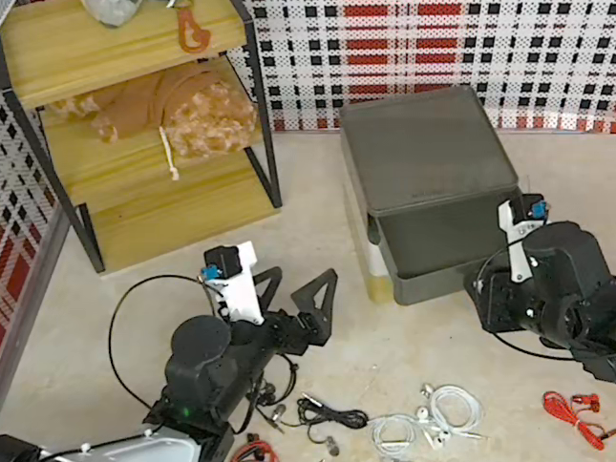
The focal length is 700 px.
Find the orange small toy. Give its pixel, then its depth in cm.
(192, 37), 87.4 cm
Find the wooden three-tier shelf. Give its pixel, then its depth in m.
(150, 133), 0.955 m
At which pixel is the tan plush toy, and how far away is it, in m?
(195, 113), 0.898 m
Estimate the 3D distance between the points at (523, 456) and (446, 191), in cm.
35.1
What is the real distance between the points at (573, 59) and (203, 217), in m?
0.670
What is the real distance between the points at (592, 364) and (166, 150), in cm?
63.2
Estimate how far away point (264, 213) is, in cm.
112.9
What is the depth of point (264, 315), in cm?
77.2
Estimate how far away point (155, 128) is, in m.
0.947
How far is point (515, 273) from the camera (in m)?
0.742
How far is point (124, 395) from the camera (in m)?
0.693
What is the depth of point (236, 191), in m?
1.151
